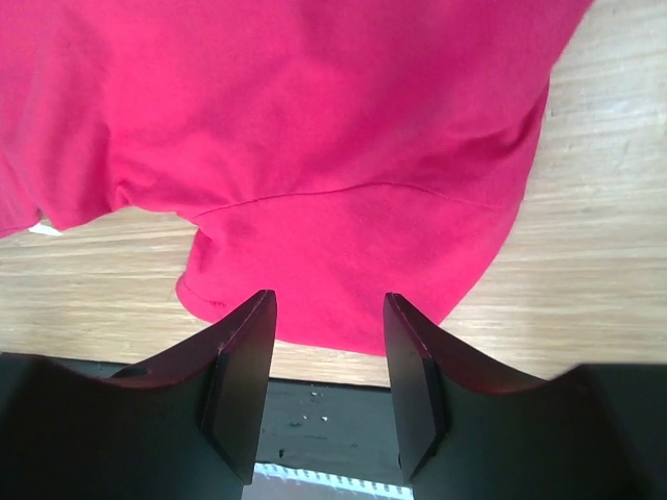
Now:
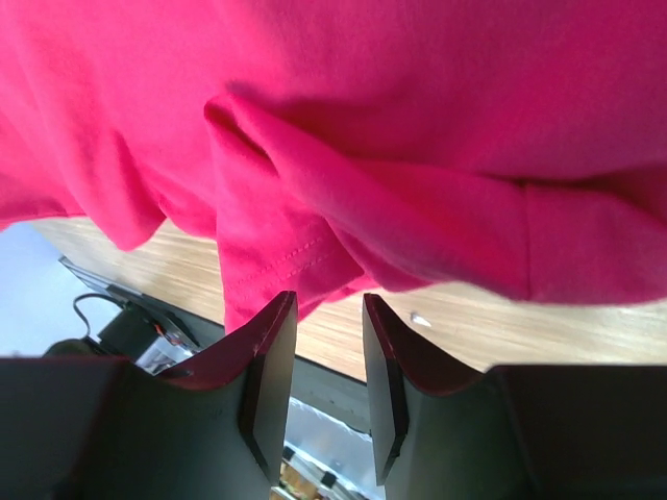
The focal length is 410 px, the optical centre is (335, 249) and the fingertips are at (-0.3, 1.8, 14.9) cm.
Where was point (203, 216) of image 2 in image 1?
[173, 190]
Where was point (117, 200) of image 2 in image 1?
[71, 176]
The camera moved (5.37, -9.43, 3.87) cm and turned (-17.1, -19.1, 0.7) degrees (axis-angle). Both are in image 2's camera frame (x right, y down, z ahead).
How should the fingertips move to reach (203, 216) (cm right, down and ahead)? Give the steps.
Same point in image 1: (173, 190)
Lens distortion: small
With the camera's turn undone = (173, 190) rotated by (17.1, 19.1, -0.7) degrees = (309, 65)
Disparity in y = 65 − 216 = -151 px
Pixels from centre = 65 − 249 = -184 px
Depth = (focal length × move down − pixels from centre × move ahead) ÷ disparity = (410 × (-9.43) − (-184) × 3.87) ÷ (-151) = (-3866.3 − (-712.08)) ÷ (-151) = -3154.22 ÷ (-151) = 20.9 cm
Right of the camera = (x − centre x) × depth ÷ focal length = (203 − 335) × 20.9 ÷ 410 = -6.7 cm
Down from the camera = (y − centre y) × depth ÷ focal length = (216 − 249) × 20.9 ÷ 410 = -1.7 cm
From the fingertips = (right, down, depth) − fingertips = (-6.7, -1.7, 20.9) − (-0.3, 1.8, 14.9) = (-6.4, -3.5, 6.0) cm
Would the fingertips close on that exact spot? no
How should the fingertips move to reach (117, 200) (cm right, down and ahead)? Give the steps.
Same point in image 1: (71, 176)
Lens distortion: small
With the camera's turn undone = (71, 176) rotated by (17.1, 19.1, -0.7) degrees = (219, 61)
Disparity in y = 61 − 200 = -139 px
Pixels from centre = 61 − 249 = -188 px
Depth = (focal length × move down − pixels from centre × move ahead) ÷ disparity = (410 × (-9.43) − (-188) × 3.87) ÷ (-139) = (-3866.3 − (-727.56)) ÷ (-139) = -3138.74 ÷ (-139) = 22.6 cm
Right of the camera = (x − centre x) × depth ÷ focal length = (117 − 335) × 22.6 ÷ 410 = -12.0 cm
Down from the camera = (y − centre y) × depth ÷ focal length = (200 − 249) × 22.6 ÷ 410 = -2.7 cm
From the fingertips = (right, down, depth) − fingertips = (-12.0, -2.7, 22.6) − (-0.3, 1.8, 14.9) = (-11.7, -4.5, 7.7) cm
Would the fingertips close on that exact spot? no
